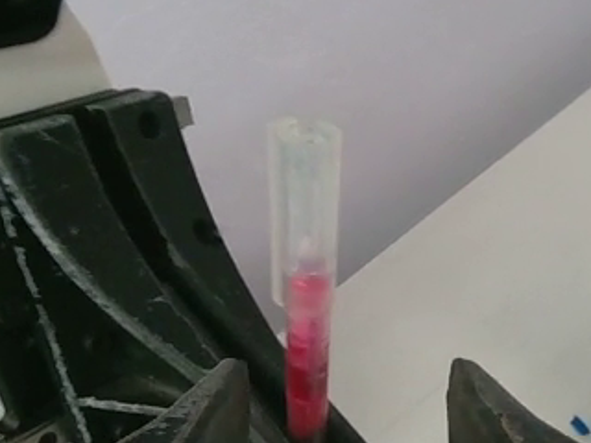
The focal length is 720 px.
**Straight-line distance, the pen at (307, 344) to the surface at (385, 200)? A rough figure will do.**
Between the pen at (307, 344) and the surface at (385, 200), the distance is 69 cm.

**Camera-wise, the surface at (530, 373) or the surface at (191, 299), which is closer?**
Between the surface at (530, 373) and the surface at (191, 299), the lens is nearest to the surface at (191, 299).

**Judging by depth only, is the pen at (307, 344) nearer to the viewer than the surface at (344, 405)? True or false?**
True

**From the camera's point of view, is the surface at (56, 126) more than 11 cm away? True or false?**
True

**When you look at this picture and think about how far things are from the camera, which would you say is nearer, the surface at (89, 257) or the surface at (588, 432)?**
Between the surface at (89, 257) and the surface at (588, 432), the one more in the foreground is the surface at (89, 257).

**How far off is the surface at (385, 200) from whoever took this picture? A rough figure will do.**
The camera is separated from the surface at (385, 200) by 84 cm.

**distance from the surface at (588, 432) to the surface at (56, 126)? A rough figure will do.**
Taking depth into account, the surface at (588, 432) and the surface at (56, 126) are 41 cm apart.

